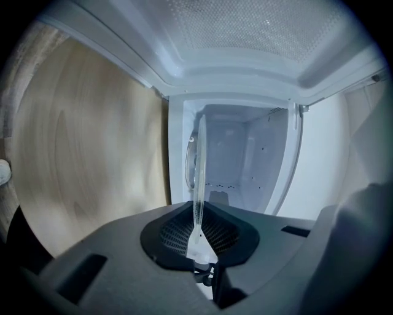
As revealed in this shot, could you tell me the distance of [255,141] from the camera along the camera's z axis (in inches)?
11.29

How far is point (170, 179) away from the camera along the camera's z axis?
7.11 inches

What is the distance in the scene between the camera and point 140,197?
128 mm

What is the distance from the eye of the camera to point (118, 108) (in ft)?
0.26

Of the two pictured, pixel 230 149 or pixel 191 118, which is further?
pixel 230 149

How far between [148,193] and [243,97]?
0.22 meters

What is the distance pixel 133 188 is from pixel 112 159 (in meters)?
0.06

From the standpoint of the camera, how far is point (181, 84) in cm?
10.0

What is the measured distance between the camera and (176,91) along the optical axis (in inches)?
4.74

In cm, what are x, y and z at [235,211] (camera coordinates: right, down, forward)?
(3.5, 5.1, 7.4)

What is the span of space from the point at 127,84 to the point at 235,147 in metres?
0.40

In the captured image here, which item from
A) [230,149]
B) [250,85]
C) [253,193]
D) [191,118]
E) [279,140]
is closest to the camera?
[250,85]

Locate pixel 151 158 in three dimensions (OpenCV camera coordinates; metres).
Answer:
(-0.079, 0.002, 0.151)

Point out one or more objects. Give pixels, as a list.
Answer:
- clear glass turntable plate [200, 178]

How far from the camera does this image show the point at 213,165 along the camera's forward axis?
423mm

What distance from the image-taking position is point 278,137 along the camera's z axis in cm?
14.1

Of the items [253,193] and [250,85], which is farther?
[253,193]
